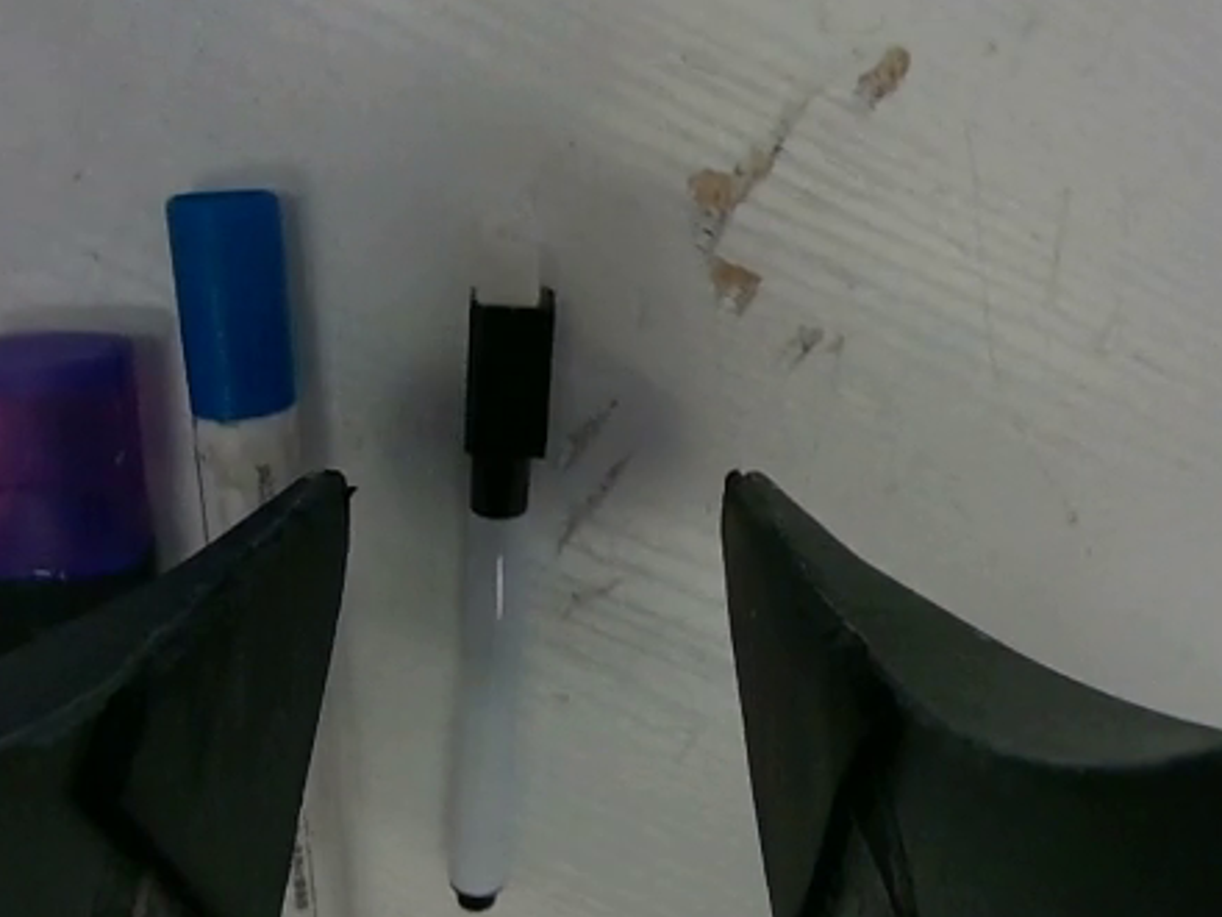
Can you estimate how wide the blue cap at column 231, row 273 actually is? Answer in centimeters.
1.4 cm
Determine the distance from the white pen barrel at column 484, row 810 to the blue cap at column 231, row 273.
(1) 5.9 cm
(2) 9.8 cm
2
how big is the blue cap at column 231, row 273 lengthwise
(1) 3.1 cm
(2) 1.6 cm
1
